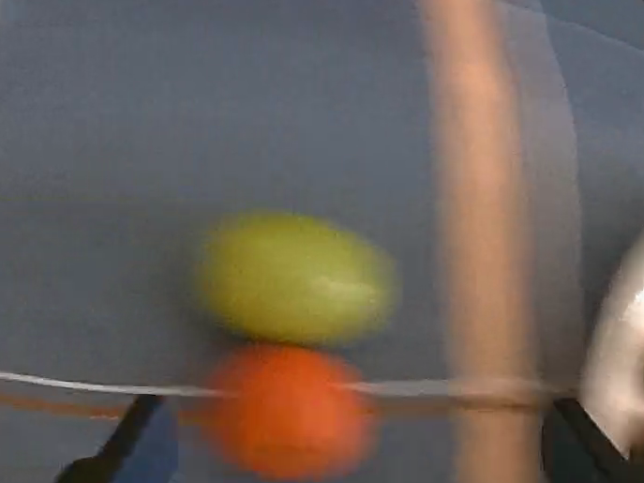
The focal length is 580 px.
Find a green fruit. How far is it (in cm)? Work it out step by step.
Position in the image: (283, 278)
Opposite edges: (290, 342), (304, 216)
Size in the image = sqrt((304 - 290)**2 + (342 - 216)**2) = 127 px
Actual size ~ 3.6 cm
Distance from the camera = focal length * actual size / size in the image = 580 * 3.6 / 127 = 16.4 cm
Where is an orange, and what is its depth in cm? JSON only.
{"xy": [288, 413], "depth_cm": 14.6}
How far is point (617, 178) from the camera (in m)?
0.239
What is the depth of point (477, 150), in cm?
21.9
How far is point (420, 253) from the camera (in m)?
0.202
